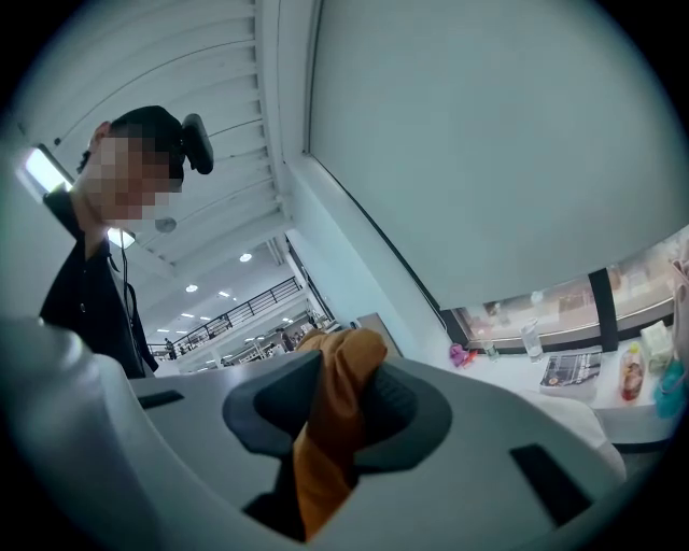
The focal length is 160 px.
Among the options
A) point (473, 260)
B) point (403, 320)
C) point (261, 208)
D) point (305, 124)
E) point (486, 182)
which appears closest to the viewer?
point (486, 182)

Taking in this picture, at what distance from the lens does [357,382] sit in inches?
3.28

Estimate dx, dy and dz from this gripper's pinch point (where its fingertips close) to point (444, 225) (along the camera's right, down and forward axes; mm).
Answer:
(499, -291, 607)

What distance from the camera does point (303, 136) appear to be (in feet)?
4.088

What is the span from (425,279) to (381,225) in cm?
49.2

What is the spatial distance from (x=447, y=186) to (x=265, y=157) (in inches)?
72.80

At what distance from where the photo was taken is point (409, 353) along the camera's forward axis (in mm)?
1150

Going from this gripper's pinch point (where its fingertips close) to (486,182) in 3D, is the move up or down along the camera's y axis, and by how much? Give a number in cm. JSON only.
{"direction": "up", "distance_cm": 38.9}

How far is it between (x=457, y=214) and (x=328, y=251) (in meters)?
1.213

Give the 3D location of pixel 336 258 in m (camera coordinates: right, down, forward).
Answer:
(-0.076, -0.142, 1.556)

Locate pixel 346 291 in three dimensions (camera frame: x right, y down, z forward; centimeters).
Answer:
(2.0, 19.6, 181.0)

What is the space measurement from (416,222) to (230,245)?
7.817ft

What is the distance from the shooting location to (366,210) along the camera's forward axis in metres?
1.200

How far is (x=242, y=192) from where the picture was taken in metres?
1.692

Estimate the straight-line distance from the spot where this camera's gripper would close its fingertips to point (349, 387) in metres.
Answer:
0.029

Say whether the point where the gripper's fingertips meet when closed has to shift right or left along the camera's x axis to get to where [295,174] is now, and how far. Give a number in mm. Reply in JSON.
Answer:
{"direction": "left", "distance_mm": 455}

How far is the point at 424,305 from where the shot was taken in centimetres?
107.3

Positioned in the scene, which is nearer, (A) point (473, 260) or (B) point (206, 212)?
(A) point (473, 260)

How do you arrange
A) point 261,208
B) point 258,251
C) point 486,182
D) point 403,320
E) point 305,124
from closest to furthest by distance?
point 486,182 → point 403,320 → point 305,124 → point 261,208 → point 258,251

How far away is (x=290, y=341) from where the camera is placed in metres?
6.186

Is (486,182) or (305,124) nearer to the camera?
(486,182)

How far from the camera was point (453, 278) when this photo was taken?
0.813 meters

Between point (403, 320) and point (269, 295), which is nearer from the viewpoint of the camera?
point (403, 320)

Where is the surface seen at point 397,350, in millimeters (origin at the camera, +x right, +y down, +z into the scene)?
(470, 675, 1317)

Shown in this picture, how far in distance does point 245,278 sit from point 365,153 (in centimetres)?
747.4

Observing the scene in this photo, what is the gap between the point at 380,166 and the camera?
2.761 feet

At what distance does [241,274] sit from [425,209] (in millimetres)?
7639
